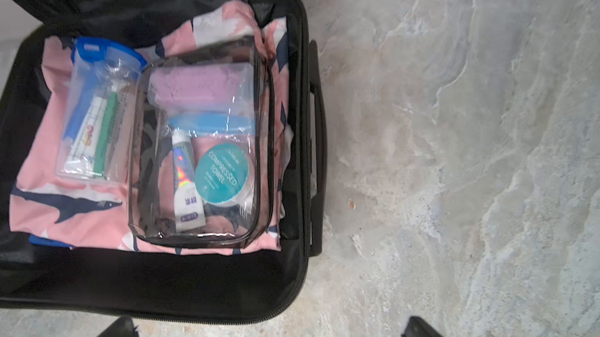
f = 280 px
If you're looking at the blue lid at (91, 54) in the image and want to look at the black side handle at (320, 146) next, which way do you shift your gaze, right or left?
right
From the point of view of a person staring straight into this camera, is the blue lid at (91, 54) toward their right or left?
right
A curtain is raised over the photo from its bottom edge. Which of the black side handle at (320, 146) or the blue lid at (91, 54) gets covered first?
the black side handle
